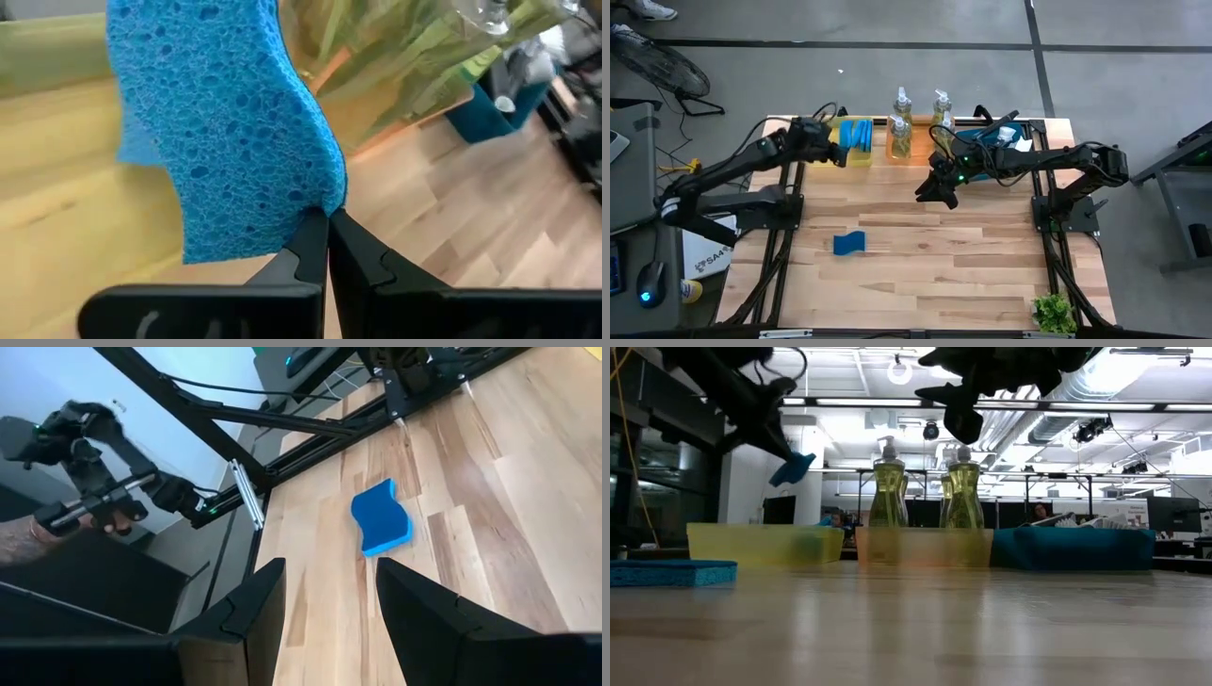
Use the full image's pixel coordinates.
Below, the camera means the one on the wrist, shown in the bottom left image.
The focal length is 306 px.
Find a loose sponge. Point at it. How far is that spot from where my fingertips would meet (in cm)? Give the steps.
Where the fingertips would meet: at (336, 570), depth ≈ 10.9 cm
Loose sponge: at (382, 516), depth ≈ 41.1 cm
Forward = object depth - fingertip depth = 41.1 - 10.9 = 30.2 cm
Right of the fingertips ≈ 9.1 cm
Down from the fingertips ≈ -2.0 cm
Total distance = sqrt(forward^2 + right^2 + down^2) = sqrt(30.2^2 + 9.1^2 + (-2.0)^2) = 31.6 cm
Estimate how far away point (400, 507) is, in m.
0.398
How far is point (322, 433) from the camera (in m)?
0.570
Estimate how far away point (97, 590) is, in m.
2.047
